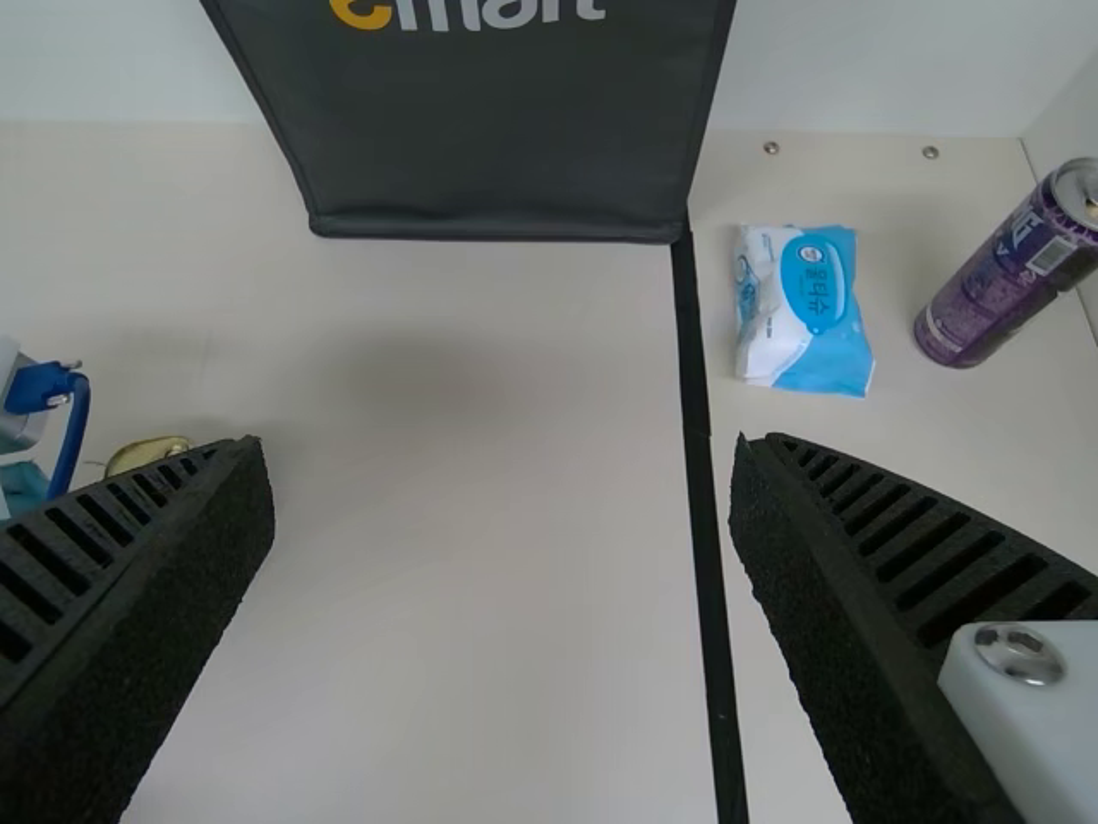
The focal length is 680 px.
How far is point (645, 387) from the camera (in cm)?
48.9
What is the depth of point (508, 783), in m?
0.380
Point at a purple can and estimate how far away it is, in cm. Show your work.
Position in the image: (1014, 273)
Edge pixels: (990, 237), (1055, 298)
Size in pixels = √((1055 − 990)² + (298 − 237)²) = 89 px
True size ≈ 5.3 cm
Depth = focal length × true size / size in pixels = 680 × 5.3 / 89 = 40.5 cm
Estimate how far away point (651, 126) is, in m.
0.451
